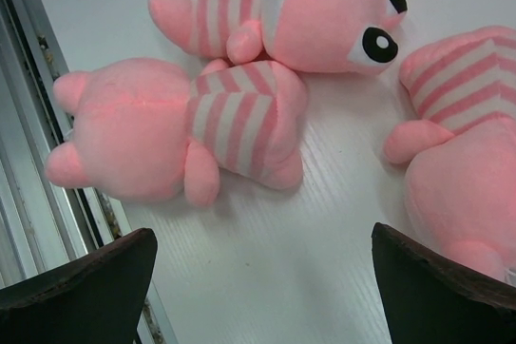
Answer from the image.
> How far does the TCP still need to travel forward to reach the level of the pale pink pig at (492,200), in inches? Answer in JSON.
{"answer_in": 2.1}
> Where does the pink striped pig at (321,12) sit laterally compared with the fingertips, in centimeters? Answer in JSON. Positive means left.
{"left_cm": -3.8}
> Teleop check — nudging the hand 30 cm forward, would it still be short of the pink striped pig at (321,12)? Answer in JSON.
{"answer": false}
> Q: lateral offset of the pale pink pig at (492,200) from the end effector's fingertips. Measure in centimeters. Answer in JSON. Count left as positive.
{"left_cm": -13.5}
